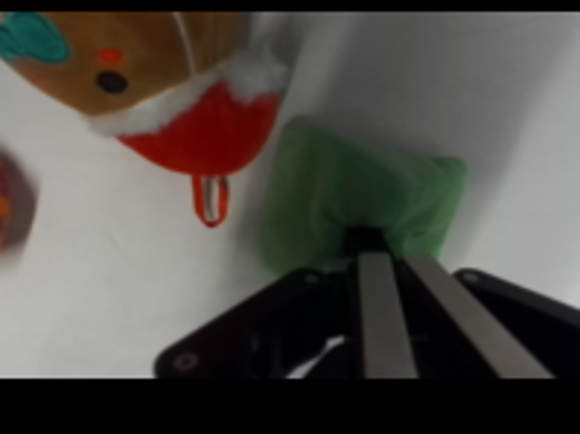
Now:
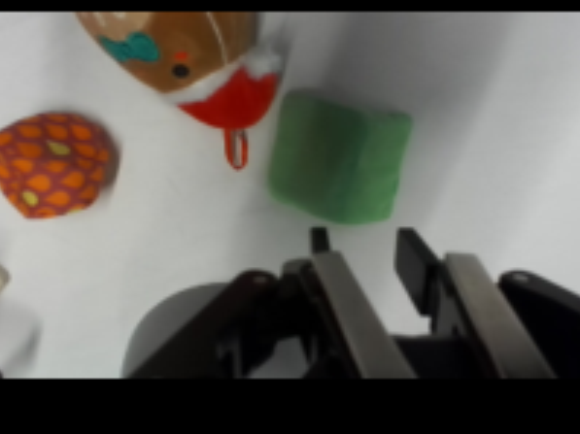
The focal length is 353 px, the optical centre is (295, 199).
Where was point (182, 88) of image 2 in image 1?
[118, 110]
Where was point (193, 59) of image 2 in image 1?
[134, 63]
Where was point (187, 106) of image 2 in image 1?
[130, 137]
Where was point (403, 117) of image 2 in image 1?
[453, 164]
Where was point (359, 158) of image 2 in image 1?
[399, 227]
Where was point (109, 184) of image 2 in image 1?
[15, 244]
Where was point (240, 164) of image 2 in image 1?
[216, 220]
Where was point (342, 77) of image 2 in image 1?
[368, 102]
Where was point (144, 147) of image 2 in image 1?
[73, 191]
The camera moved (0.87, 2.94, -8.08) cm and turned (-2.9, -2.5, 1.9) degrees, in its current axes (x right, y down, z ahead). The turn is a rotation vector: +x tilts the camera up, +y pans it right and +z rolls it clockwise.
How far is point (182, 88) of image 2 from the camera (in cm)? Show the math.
In image 1: (118, 110)
Lens distortion: small
With the camera's turn undone = (118, 110) rotated by (2.9, 2.5, -1.9) degrees = (132, 98)
Shift in x = 132 - 182 = -50 px
Pixels from centre = 132 - 295 = -163 px
Depth = (focal length * move right - pixels from centre * move ahead) / shift = (353 * 0.87 - (-163) * (-8.08)) / (-50) = (307.11 - 1317.04) / (-50) = -1009.93 / (-50) = 20.2 cm
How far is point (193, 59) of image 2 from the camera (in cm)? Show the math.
In image 1: (134, 63)
Lens distortion: small
With the camera's turn undone = (134, 63) rotated by (2.9, 2.5, -1.9) degrees = (145, 50)
Shift in x = 145 - 193 = -48 px
Pixels from centre = 145 - 295 = -150 px
Depth = (focal length * move right - pixels from centre * move ahead) / shift = (353 * 0.87 - (-150) * (-8.08)) / (-48) = (307.11 - 1212) / (-48) = -904.89 / (-48) = 18.9 cm
